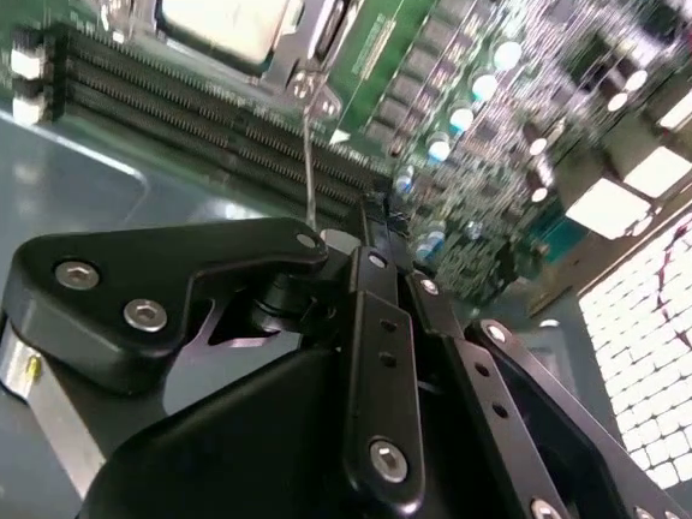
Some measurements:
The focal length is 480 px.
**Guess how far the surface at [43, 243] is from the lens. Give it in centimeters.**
7.3 centimeters

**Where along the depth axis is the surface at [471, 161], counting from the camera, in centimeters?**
19.3 centimeters

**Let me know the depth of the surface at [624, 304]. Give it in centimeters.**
16.5 centimeters

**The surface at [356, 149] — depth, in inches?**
7.7 inches

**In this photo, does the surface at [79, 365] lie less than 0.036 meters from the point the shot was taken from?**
No

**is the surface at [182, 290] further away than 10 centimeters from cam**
No

